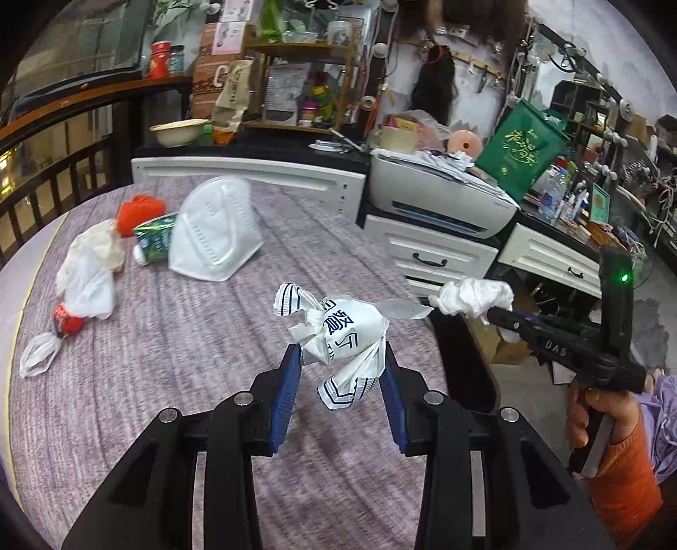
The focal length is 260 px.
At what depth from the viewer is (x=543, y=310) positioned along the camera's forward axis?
1.026 m

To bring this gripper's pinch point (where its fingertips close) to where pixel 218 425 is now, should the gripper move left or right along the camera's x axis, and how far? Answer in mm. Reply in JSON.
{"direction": "left", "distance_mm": 35}

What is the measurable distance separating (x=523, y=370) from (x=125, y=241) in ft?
5.357

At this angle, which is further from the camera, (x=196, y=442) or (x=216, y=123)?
(x=216, y=123)

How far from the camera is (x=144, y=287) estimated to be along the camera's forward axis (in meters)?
0.231

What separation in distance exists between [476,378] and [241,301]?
46.2cm

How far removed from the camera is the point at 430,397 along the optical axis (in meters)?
0.075

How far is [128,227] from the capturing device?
11.03 inches

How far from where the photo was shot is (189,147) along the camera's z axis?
0.593 m

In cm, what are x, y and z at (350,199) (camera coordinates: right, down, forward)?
(2.9, -21.9, 65.4)

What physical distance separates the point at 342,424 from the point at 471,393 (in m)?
0.408

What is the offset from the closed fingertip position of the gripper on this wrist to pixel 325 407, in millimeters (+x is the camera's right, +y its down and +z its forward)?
(-11, 59, 51)

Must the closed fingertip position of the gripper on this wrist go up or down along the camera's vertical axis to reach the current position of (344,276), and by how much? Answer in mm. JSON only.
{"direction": "up", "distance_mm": 43}

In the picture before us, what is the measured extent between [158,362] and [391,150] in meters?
0.660

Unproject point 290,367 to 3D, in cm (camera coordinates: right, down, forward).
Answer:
(-1.9, 3.3, 9.7)

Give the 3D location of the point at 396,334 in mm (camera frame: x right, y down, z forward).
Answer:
(56, 50, 249)

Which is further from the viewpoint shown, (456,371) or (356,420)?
(456,371)

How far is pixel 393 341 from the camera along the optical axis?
24.2 centimetres

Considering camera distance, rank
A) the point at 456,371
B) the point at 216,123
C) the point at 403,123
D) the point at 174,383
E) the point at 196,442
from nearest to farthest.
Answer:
the point at 196,442, the point at 174,383, the point at 456,371, the point at 216,123, the point at 403,123

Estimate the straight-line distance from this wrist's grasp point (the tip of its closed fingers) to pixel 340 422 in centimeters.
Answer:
8.1

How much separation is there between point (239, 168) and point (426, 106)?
680 mm

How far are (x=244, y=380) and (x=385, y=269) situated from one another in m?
0.217

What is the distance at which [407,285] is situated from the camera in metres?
0.309

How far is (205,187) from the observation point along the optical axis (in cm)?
23.4

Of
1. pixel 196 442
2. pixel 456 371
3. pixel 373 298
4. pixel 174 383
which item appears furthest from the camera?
pixel 456 371

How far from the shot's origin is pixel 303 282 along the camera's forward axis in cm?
28.4

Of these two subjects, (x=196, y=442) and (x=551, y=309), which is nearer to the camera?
(x=196, y=442)
